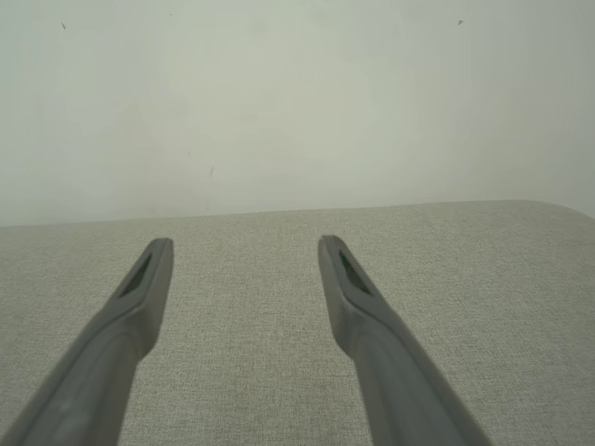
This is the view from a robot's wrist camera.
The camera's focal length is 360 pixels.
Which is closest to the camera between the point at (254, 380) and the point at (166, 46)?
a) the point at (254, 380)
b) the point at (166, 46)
a
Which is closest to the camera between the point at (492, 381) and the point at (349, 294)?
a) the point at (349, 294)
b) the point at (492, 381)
a
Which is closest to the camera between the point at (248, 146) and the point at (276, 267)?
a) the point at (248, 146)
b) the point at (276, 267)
b
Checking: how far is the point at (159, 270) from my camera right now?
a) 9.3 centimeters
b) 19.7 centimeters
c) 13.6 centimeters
a
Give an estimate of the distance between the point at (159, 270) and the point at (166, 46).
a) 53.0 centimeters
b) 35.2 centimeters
a
